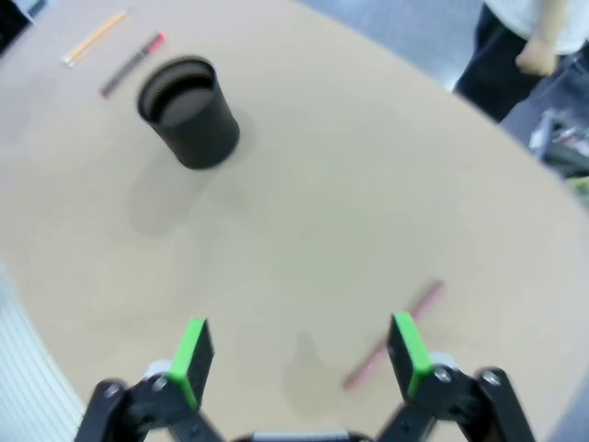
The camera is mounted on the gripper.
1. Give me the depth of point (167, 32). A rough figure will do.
43 centimetres
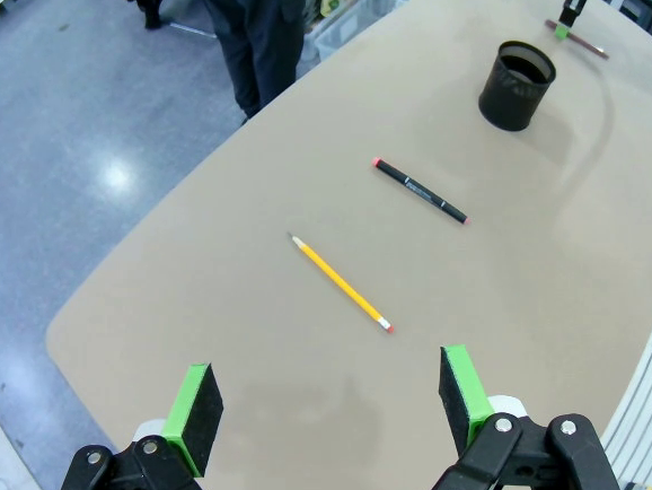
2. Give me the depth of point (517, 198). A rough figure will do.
48 centimetres
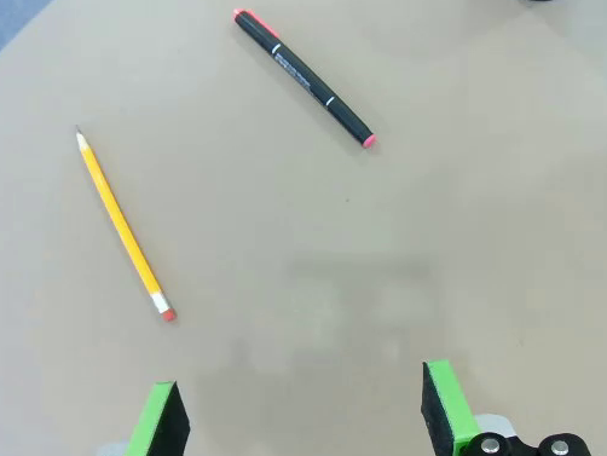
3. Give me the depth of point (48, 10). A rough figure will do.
32 centimetres
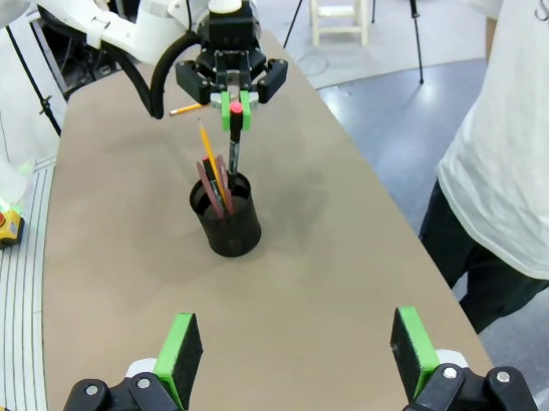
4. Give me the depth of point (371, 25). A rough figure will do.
290 centimetres
